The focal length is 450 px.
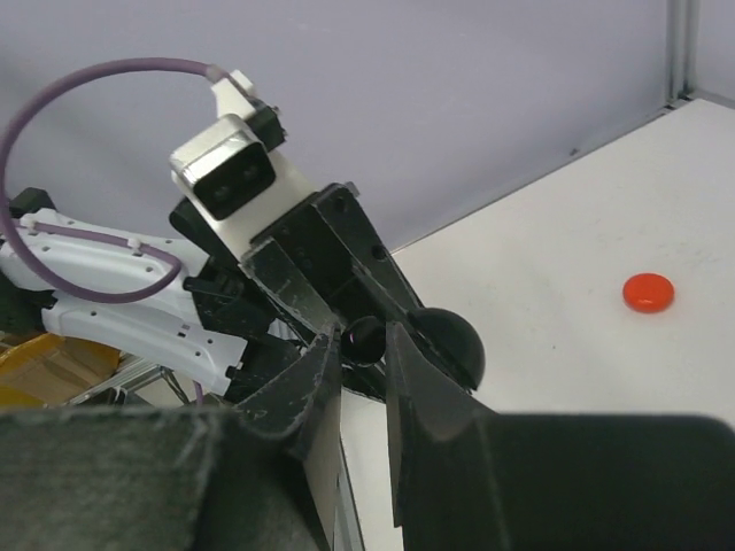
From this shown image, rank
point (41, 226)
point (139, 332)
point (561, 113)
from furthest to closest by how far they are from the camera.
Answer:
point (561, 113)
point (139, 332)
point (41, 226)

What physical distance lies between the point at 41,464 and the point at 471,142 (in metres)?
0.784

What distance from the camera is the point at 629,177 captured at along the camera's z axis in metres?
0.642

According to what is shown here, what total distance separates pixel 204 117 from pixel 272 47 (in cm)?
13.5

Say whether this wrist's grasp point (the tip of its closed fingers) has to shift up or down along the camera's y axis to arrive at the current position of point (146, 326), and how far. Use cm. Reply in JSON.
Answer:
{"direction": "down", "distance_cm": 3.1}

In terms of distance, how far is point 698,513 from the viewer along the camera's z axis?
3.0 centimetres

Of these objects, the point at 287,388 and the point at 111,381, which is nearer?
the point at 287,388

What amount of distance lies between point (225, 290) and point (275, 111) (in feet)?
0.576

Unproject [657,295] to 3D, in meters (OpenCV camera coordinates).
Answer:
(0.313, 0.018, 0.480)

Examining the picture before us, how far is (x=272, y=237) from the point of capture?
0.237 m

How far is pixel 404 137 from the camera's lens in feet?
2.356

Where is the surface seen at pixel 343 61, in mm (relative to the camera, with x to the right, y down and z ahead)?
(-36, -307, 628)

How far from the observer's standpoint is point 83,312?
43.5 centimetres

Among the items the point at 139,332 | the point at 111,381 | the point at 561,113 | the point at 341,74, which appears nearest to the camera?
the point at 139,332

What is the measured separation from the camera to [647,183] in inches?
24.48

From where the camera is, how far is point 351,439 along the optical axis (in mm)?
534

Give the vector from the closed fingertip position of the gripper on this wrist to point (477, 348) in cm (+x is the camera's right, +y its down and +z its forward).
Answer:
(4.6, 1.1, 3.6)

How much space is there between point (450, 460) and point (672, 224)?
639mm

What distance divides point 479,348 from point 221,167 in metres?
0.142

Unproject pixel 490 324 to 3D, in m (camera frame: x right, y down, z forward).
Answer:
(0.154, 0.058, 0.566)

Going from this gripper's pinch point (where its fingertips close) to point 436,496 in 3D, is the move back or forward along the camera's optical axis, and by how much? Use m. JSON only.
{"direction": "back", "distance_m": 0.095}

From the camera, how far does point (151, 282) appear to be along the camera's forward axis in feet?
1.227

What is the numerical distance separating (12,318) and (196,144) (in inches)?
13.57

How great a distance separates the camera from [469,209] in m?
0.832

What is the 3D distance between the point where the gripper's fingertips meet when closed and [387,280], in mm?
84

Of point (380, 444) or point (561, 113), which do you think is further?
point (561, 113)

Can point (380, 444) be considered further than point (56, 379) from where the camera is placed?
No
